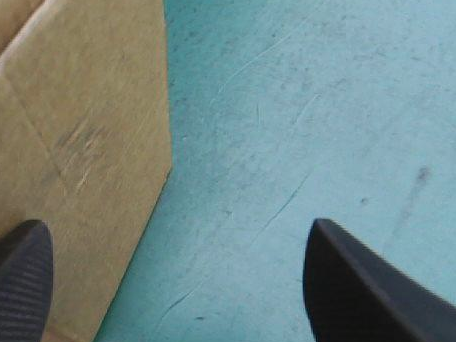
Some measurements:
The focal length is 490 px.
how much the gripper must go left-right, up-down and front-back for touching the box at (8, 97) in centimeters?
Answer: The box at (8, 97) is 3.2 cm to the left, 4.4 cm up and 1.2 cm back.
